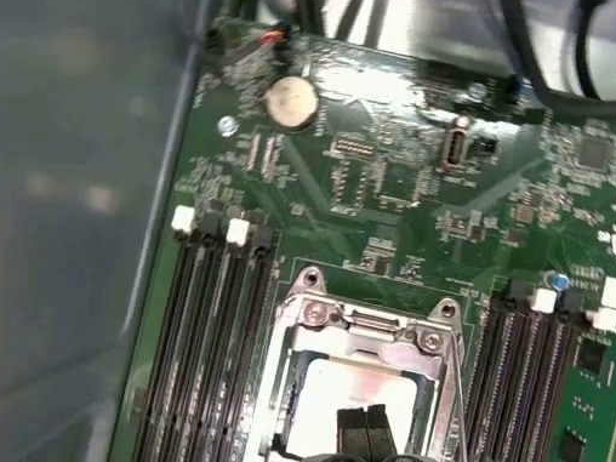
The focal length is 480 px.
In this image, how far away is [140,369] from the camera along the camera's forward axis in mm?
194

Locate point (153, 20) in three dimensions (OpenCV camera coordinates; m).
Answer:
(-0.049, -0.067, 0.155)

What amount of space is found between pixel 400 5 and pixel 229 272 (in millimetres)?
136

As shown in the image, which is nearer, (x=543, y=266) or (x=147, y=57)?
(x=147, y=57)

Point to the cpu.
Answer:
(338, 393)

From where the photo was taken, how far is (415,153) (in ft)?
0.63

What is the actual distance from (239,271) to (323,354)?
46 millimetres

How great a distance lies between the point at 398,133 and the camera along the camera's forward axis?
0.19 m

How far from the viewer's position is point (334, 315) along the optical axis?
189 millimetres

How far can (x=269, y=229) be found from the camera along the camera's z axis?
0.17 meters

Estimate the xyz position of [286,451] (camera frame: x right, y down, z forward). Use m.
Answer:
(-0.008, 0.084, 0.183)

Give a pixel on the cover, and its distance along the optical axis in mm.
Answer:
(369,328), 184 mm

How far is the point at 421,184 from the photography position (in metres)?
0.19

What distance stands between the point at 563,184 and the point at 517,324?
59mm

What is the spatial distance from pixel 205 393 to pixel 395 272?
8.9cm

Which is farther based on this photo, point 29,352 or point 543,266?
point 543,266

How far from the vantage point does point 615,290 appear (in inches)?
7.27

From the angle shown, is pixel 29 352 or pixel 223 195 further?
pixel 223 195

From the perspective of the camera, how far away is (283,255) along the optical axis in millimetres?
193
